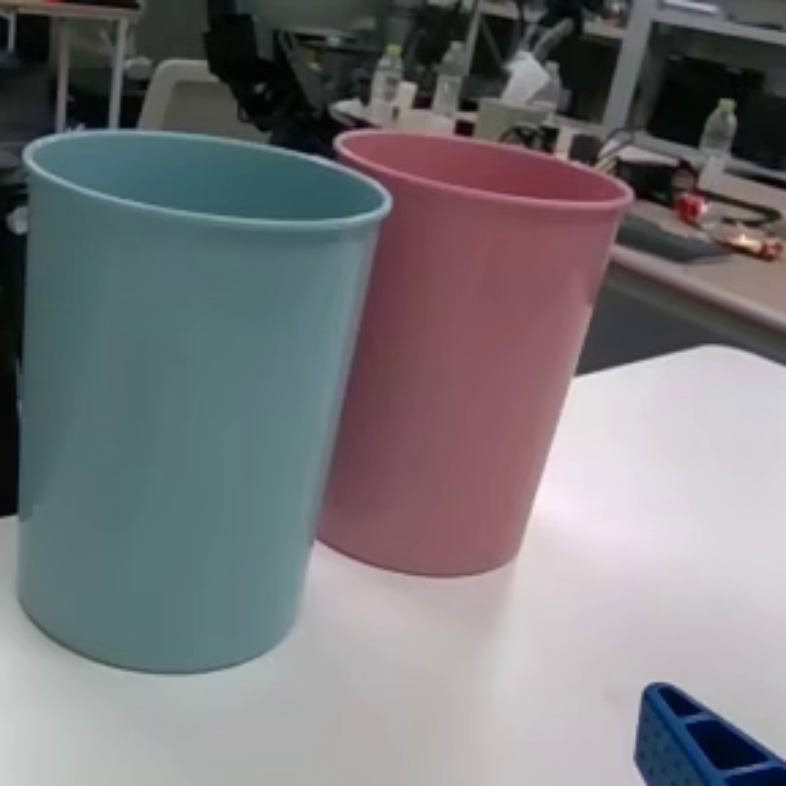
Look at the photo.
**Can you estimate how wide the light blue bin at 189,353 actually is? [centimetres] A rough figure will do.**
14 centimetres, roughly.

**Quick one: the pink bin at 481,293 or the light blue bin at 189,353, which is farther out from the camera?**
I'd go with the pink bin.

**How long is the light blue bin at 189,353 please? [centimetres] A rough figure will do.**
Somewhere around 27 centimetres.

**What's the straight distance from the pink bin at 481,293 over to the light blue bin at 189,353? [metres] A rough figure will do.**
0.18 metres or so.

